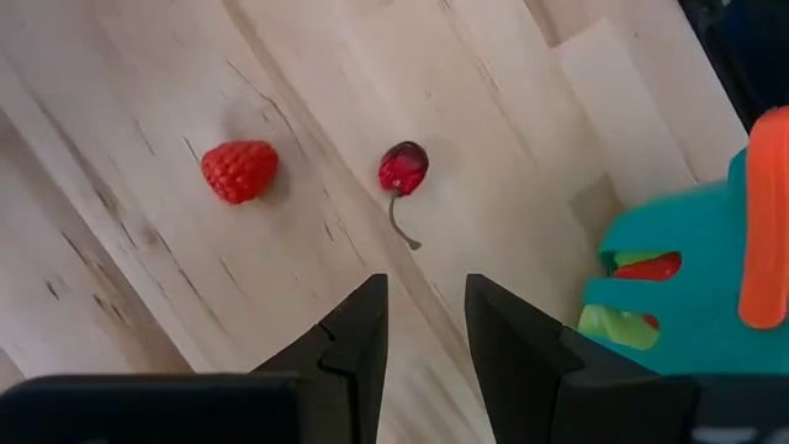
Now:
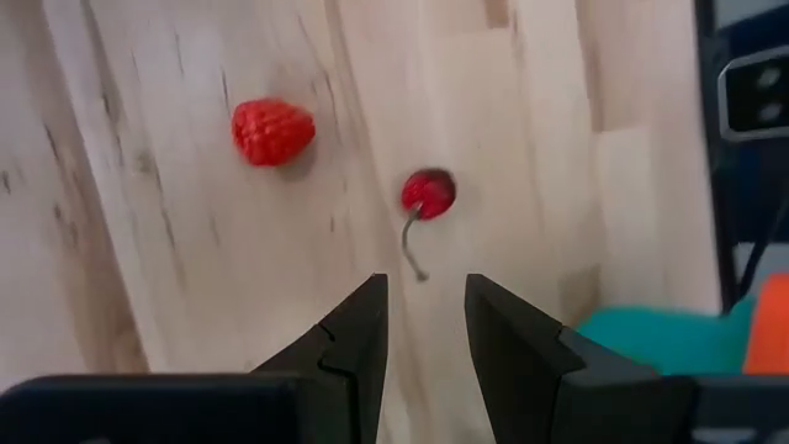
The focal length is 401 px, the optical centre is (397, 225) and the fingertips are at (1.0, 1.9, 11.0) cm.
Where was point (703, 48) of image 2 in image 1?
out of view
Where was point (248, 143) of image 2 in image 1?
[220, 187]
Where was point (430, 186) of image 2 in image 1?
[399, 163]
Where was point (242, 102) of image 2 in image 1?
[203, 155]
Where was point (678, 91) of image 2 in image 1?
out of view
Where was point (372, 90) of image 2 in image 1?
[318, 98]
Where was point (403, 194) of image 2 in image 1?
[380, 179]
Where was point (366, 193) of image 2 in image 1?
[348, 190]
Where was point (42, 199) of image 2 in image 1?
[83, 294]
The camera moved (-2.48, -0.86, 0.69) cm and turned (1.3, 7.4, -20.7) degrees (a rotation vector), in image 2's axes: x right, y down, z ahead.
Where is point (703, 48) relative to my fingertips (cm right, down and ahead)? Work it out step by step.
In image 1: out of view, so can't triangulate
Depth by eye ≈ 24.0 cm
Right of the camera ≈ 18.6 cm
Down from the camera ≈ -10.7 cm
Offset = (right, down, depth) - fingertips = (18.6, -10.7, 24.0) - (1.0, 1.9, 11.0) = (17.6, -12.6, 13.0) cm
If I closed now, would that point be between the fingertips? no
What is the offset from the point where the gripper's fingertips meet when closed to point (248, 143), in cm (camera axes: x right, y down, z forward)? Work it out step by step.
In image 1: (220, 187)
Lens distortion: small
With the camera's turn undone = (220, 187) rotated by (-1.3, -7.4, 20.7) degrees = (182, 120)
Disparity in x = 182 - 248 = -66 px
Pixels from centre = 182 - 397 = -215 px
Depth = (focal length · move right - pixels from centre · move ahead) / disparity = (401 · (-2.48) - (-215) · 0.69) / (-66) = (-994.48 - (-148.35)) / (-66) = -846.13 / (-66) = 12.8 cm
Right of the camera = (x - centre x) · depth / focal length = (248 - 397) · 12.8 / 401 = -4.8 cm
Down from the camera = (y - centre y) · depth / focal length = (143 - 225) · 12.8 / 401 = -2.6 cm
Offset = (right, down, depth) - fingertips = (-4.8, -2.6, 12.8) - (1.0, 1.9, 11.0) = (-5.8, -4.5, 1.8) cm
If I closed now, would that point be between the fingertips? no
